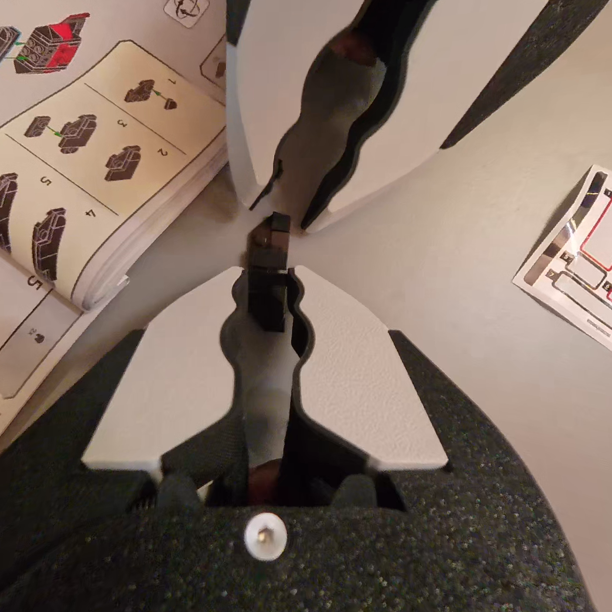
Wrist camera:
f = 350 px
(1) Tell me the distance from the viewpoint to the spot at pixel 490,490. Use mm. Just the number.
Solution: 64
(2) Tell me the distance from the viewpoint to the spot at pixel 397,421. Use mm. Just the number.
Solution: 74
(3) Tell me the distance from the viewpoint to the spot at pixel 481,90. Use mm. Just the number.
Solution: 103
